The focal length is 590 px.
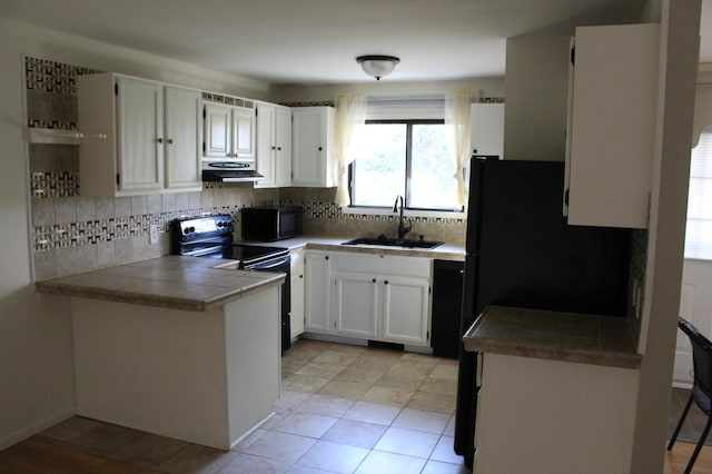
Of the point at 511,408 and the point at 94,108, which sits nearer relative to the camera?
the point at 511,408

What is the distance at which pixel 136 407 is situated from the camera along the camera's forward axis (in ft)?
11.3

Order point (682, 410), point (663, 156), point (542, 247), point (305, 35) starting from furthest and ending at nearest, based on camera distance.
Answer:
1. point (682, 410)
2. point (305, 35)
3. point (542, 247)
4. point (663, 156)

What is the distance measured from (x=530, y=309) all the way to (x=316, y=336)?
274 centimetres

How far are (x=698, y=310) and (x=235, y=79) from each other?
4.14 metres

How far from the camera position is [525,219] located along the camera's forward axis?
293cm

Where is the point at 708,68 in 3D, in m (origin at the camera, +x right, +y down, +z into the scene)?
(2.49, -1.19, 4.16)

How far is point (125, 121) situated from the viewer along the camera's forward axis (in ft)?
11.5

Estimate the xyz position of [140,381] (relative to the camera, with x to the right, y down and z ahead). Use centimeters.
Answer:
(-125, 84, 341)

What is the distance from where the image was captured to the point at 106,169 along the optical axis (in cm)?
347

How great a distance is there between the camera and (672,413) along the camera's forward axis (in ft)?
13.1

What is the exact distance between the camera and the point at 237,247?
15.8 feet

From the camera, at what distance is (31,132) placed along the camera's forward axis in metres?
3.11

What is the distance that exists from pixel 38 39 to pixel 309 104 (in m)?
2.71

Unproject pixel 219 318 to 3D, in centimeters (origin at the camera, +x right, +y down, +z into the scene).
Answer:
(-74, 44, 318)

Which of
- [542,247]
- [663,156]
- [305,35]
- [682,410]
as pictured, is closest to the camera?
[663,156]

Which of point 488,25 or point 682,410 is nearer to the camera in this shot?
point 488,25

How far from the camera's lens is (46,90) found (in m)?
3.36

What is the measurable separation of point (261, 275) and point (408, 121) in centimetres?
246

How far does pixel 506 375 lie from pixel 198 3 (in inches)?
86.3

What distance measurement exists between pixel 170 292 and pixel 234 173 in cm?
157

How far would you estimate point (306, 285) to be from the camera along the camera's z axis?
5176 millimetres

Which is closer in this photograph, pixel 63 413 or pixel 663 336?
pixel 663 336
